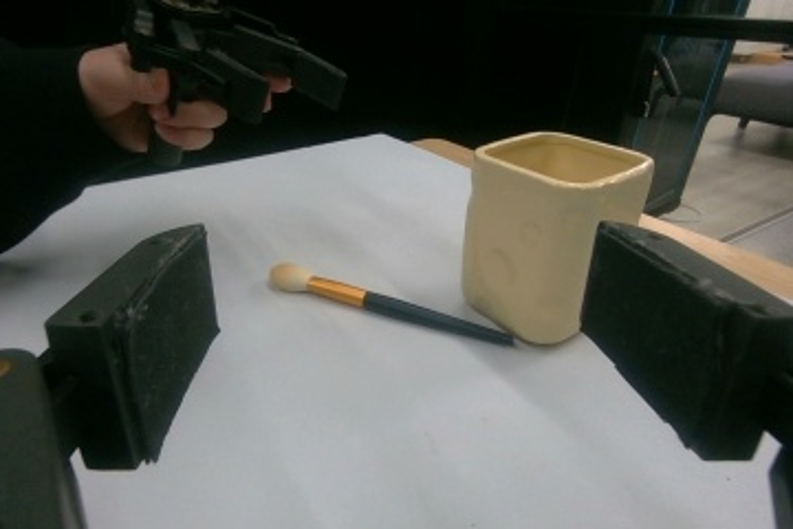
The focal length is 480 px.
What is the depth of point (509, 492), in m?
0.216
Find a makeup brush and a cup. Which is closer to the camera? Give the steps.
Makeup brush: at (291, 278), depth ≈ 35.3 cm
Cup: at (545, 203), depth ≈ 25.3 cm
Depths: 25.3 < 35.3
Answer: cup
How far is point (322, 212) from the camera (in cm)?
48.4
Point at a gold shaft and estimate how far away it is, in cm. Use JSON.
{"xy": [324, 287], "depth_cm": 34.7}
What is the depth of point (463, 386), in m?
0.273
